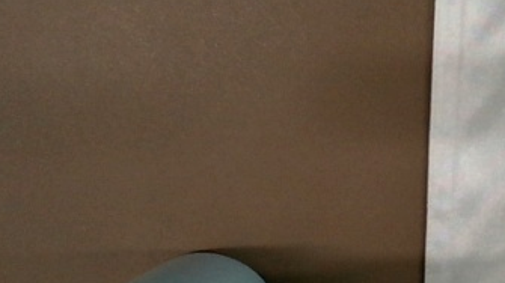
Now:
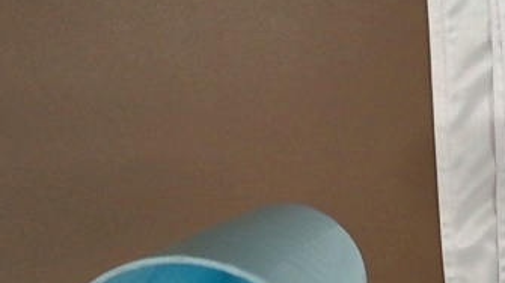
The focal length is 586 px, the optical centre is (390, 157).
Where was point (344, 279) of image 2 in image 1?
moved
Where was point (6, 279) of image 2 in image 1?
out of view
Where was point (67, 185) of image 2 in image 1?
out of view
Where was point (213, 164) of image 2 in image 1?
out of view
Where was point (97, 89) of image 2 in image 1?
out of view
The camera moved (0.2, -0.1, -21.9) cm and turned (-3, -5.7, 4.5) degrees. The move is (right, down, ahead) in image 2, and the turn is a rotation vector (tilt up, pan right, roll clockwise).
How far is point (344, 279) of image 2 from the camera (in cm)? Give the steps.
In image 1: it moved, so can't triangulate
Estimated depth ≈ 16.5 cm
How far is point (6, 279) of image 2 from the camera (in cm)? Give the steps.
In image 1: out of view, so can't triangulate
Estimated depth ≈ 49.0 cm
